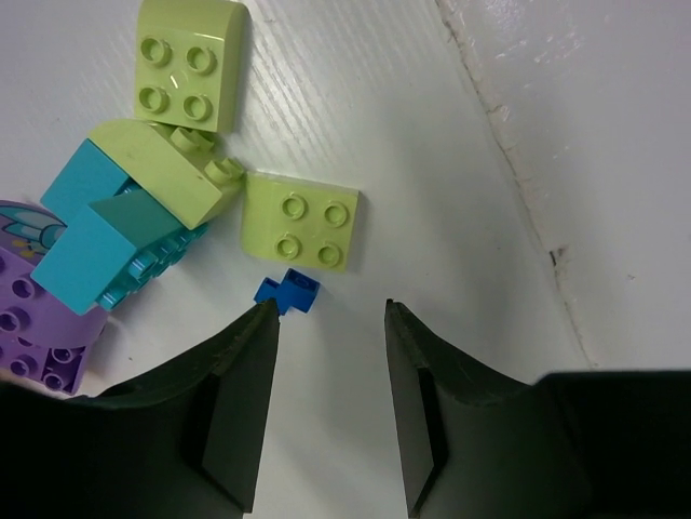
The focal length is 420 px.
From the camera's perspective, if the gripper moves sideways to knock the yellow-green brick @ (188,40) aside, is the gripper side farthest from the yellow-green brick @ (188,40) its left or right?
right
Which side of the photo, bottom or top, should a crop start from so that the yellow-green brick @ (188,40) disappears before the teal brick @ (121,242)?
top
Would the teal brick @ (121,242) be right of centre in a horizontally flipped copy of this image?
yes
